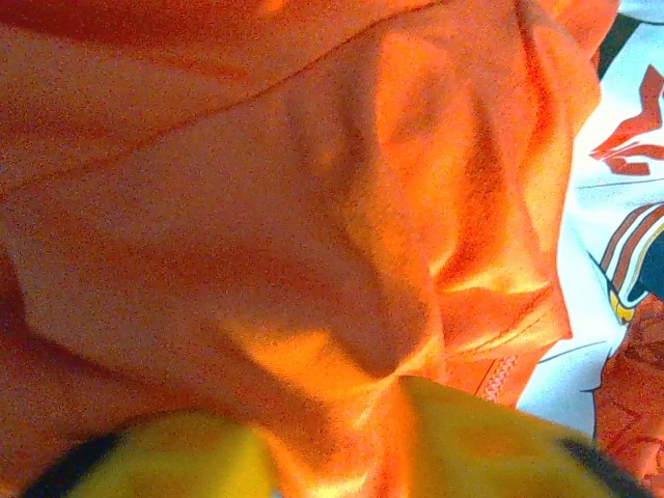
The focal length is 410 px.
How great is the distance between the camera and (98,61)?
69 mm

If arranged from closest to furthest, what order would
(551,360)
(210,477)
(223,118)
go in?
(210,477) < (223,118) < (551,360)

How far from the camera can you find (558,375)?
0.526 ft

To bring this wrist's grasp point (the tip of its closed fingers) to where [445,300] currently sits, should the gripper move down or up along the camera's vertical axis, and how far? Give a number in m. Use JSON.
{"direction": "up", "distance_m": 0.021}

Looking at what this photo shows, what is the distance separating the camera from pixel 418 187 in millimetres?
85

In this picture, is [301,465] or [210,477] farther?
[301,465]

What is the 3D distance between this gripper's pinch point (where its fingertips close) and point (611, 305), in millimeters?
136

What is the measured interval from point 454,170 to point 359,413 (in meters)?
0.06

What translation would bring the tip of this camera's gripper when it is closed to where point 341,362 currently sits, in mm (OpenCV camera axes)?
(1, -11, -10)

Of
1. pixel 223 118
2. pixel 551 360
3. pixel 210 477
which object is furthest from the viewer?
pixel 551 360

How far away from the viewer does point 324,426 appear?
8.5 cm

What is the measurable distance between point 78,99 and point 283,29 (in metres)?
0.04

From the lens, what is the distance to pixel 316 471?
0.283 feet

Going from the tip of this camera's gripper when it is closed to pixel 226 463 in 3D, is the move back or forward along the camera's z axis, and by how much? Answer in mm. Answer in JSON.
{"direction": "back", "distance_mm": 36}

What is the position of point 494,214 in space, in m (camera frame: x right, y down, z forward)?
(0.036, -0.008, 0.089)

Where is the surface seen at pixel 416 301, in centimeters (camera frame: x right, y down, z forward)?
(1.8, 1.1, 8.5)

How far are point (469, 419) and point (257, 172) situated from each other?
0.192ft

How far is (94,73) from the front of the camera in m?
0.07

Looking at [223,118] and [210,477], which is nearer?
[210,477]

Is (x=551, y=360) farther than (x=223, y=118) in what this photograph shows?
Yes

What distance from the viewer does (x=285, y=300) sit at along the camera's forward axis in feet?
0.25

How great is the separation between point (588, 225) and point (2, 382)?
0.18 meters

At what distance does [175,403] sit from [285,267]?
1.26 inches

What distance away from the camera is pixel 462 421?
2.73 inches

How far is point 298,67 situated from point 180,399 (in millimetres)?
66

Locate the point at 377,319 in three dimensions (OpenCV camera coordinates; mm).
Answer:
(9, 14, 83)

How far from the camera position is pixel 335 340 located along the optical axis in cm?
8.2
